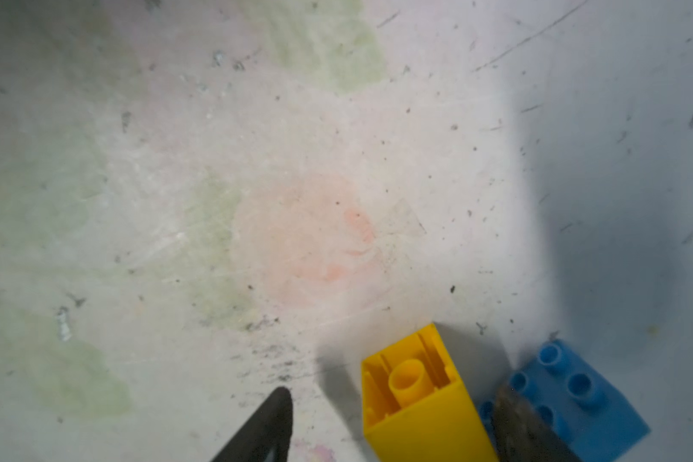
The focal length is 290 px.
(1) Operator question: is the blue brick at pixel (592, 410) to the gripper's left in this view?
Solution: nope
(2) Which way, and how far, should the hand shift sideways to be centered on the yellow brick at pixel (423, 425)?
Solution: right: 0.012 meters
